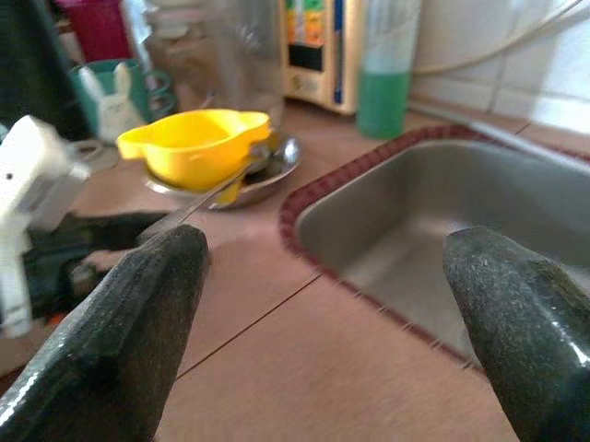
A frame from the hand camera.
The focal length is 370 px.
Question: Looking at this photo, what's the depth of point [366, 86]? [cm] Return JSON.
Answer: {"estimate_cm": 43.1}

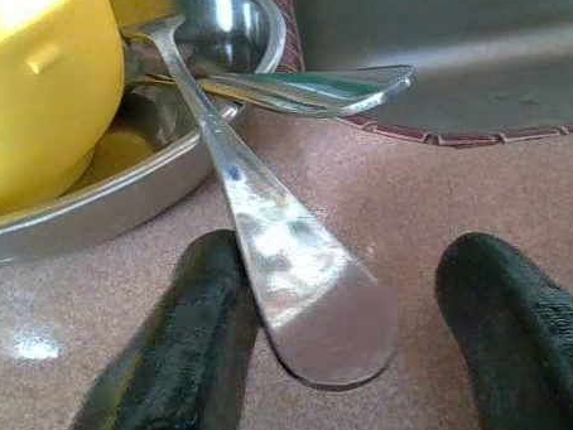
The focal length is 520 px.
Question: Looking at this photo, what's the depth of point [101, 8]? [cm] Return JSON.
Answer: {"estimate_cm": 14.9}

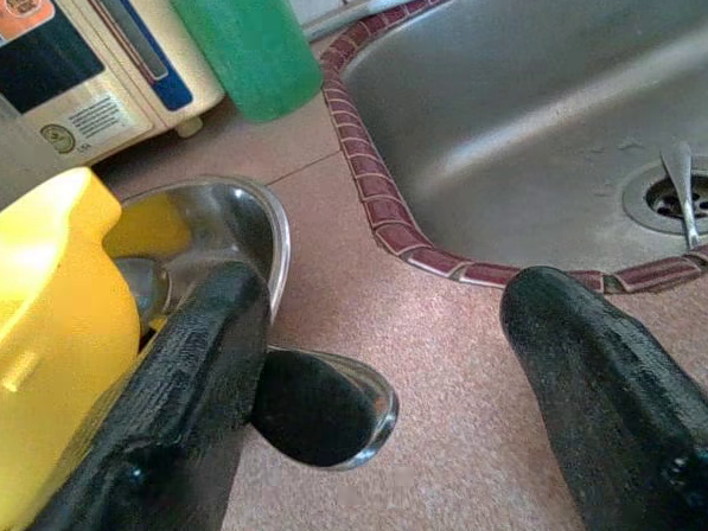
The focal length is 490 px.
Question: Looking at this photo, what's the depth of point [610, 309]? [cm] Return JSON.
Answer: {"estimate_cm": 7.6}

